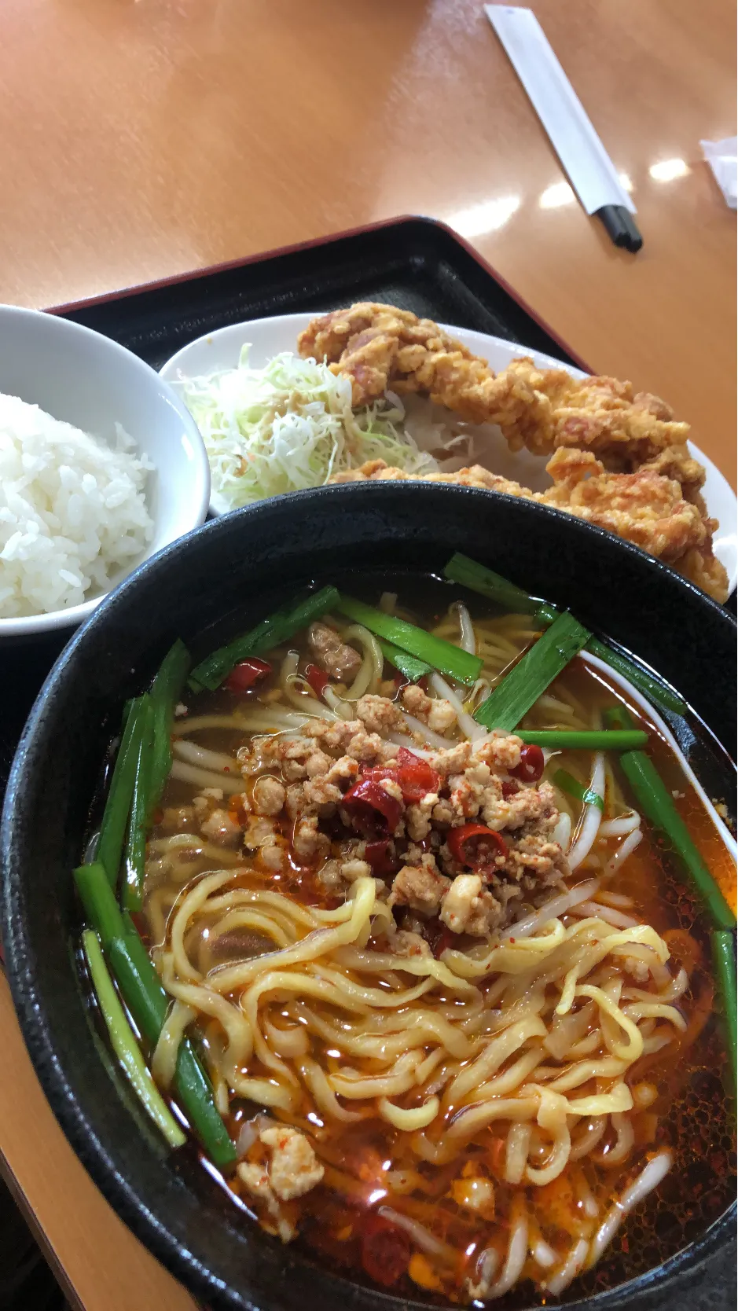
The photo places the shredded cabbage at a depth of 13.4 in.
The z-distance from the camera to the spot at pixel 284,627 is 11.2 in.
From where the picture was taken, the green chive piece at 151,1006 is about 8.8 in away.
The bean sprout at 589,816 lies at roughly 10.9 in from the camera.
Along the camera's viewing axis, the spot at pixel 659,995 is 10.1 in out.
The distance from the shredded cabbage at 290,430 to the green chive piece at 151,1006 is 7.6 in.
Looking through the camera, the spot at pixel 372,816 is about 9.8 in away.
